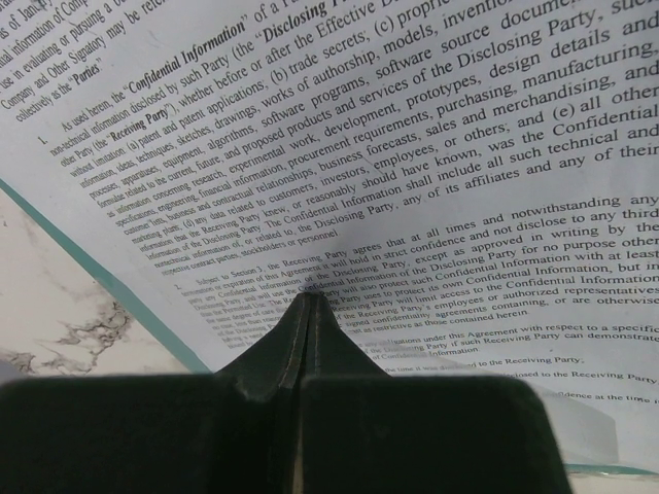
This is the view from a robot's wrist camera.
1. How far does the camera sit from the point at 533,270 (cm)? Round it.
12
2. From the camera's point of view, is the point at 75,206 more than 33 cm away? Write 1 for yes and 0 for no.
0
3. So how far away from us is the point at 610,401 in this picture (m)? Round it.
0.15
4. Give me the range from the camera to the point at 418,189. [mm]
111
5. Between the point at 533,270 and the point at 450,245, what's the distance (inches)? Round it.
1
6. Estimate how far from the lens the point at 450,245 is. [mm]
121
